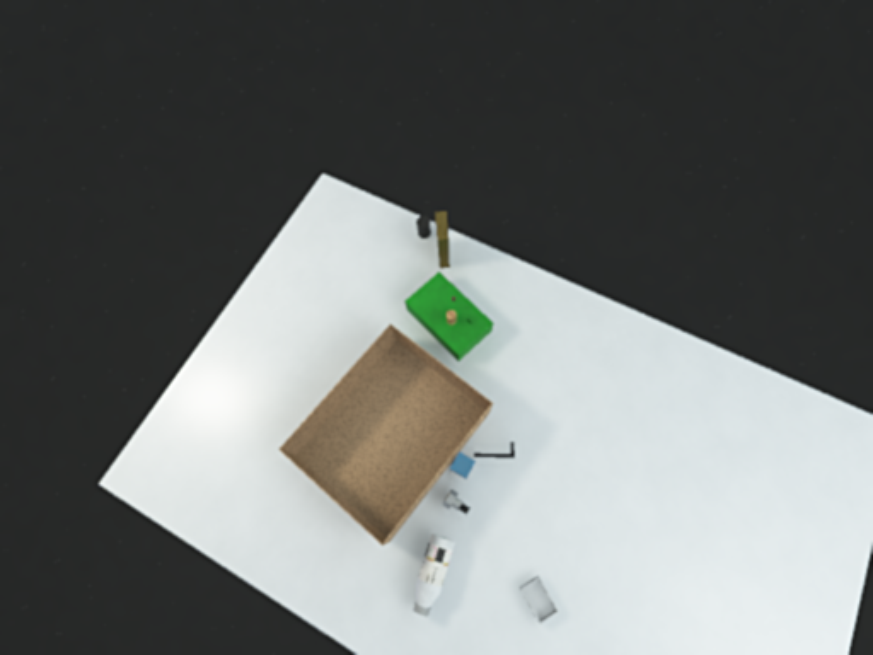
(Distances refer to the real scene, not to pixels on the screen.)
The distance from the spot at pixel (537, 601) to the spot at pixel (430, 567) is 21.4 centimeters.
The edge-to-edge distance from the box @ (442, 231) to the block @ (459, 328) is 3.3 centimeters.
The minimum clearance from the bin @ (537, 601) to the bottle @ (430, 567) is 14.1 centimeters.
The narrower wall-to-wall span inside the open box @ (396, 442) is 26.3 centimeters.
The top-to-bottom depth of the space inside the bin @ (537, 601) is 1.4 centimeters.
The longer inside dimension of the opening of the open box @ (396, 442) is 32.5 centimeters.
